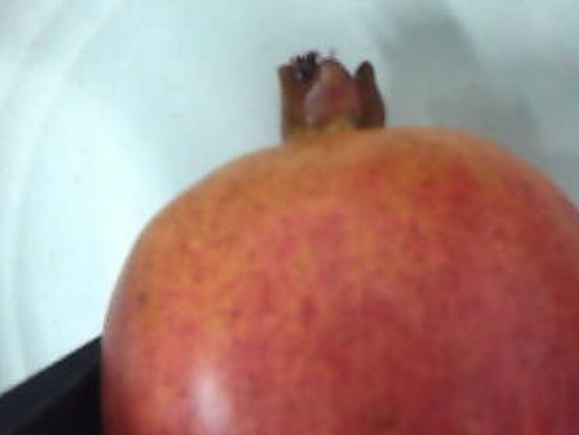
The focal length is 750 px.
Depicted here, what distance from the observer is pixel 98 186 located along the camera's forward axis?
0.544 ft

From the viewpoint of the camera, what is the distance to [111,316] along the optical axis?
0.102 metres

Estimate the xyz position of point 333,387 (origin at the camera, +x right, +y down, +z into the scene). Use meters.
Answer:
(0.005, 0.018, 0.080)

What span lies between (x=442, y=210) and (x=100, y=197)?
0.099 meters

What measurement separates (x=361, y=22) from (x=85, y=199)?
71mm

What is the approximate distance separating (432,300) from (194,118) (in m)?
0.090

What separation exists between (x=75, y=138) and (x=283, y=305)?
0.319ft

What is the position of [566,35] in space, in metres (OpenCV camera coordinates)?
(0.052, -0.034, 0.136)

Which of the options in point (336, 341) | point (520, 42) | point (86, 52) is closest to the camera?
point (336, 341)

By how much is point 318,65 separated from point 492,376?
0.050m

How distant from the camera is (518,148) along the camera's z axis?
0.141 meters

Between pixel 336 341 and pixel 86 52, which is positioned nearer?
pixel 336 341

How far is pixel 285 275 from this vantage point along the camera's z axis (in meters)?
0.085

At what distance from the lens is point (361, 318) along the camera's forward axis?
0.081 metres

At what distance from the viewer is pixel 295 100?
10.6 cm

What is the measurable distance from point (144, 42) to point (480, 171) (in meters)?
0.090

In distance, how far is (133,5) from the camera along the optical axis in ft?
0.509

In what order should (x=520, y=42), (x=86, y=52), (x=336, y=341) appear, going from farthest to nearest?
1. (x=86, y=52)
2. (x=520, y=42)
3. (x=336, y=341)

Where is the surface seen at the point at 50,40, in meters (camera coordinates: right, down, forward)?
(-0.048, -0.036, 0.156)

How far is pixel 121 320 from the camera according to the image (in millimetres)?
97

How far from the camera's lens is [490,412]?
0.079 meters

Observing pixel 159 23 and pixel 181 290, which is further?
pixel 159 23

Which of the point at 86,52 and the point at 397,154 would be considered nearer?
the point at 397,154
